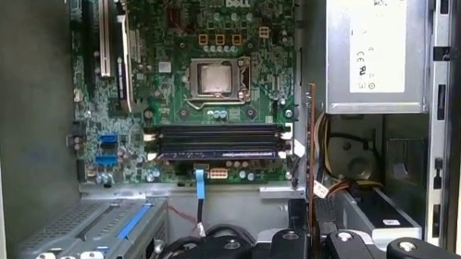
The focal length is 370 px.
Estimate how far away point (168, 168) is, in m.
0.42
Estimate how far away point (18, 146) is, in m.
0.30
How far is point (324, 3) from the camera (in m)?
0.28
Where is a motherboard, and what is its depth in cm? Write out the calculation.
Pixel: (183, 63)
Edges: (73, 66), (293, 66)
Span in the image = 293 - 73 = 220 px
True span ~ 24.3 cm
Distance = focal length * true span / span in the image = 370 * 24.3 / 220 = 40.9 cm
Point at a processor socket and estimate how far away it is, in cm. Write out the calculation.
Pixel: (218, 80)
Edges: (190, 80), (250, 80)
Span in the image = 250 - 190 = 60 px
True span ~ 6.6 cm
Distance = focal length * true span / span in the image = 370 * 6.6 / 60 = 40.7 cm
